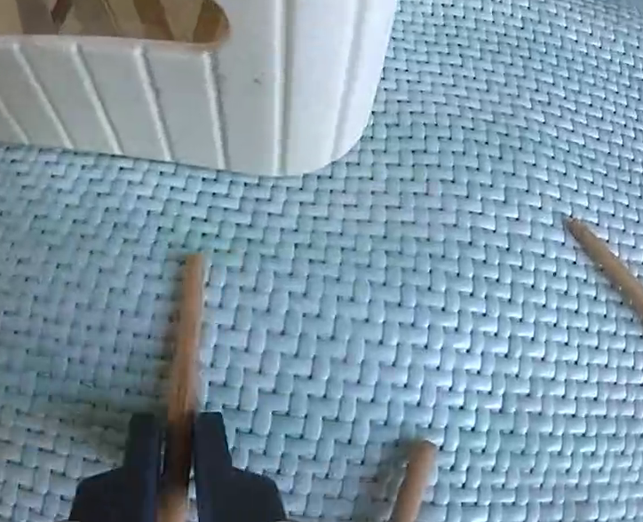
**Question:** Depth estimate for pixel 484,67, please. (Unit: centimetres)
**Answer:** approximately 17.4 centimetres

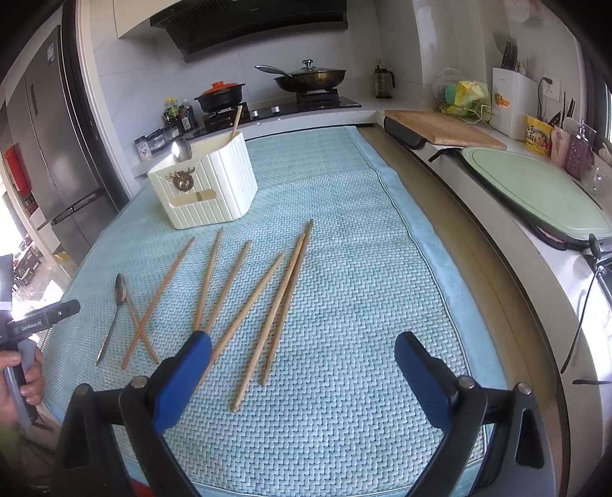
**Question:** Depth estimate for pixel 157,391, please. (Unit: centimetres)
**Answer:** approximately 6.2 centimetres

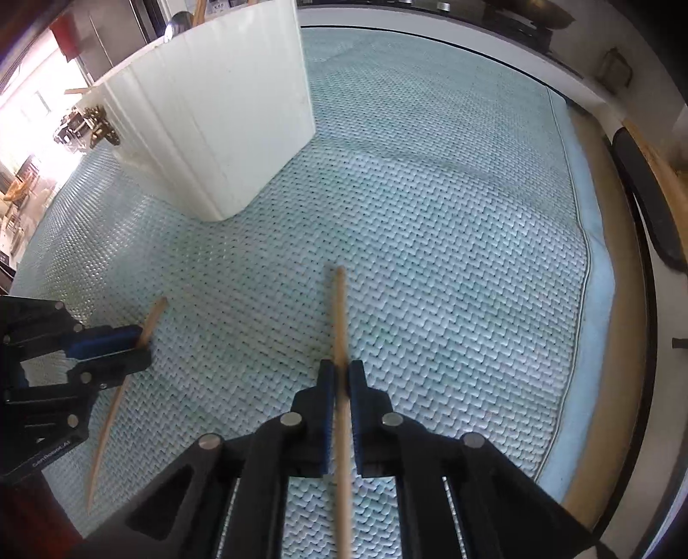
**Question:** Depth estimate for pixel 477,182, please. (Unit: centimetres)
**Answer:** approximately 16.4 centimetres

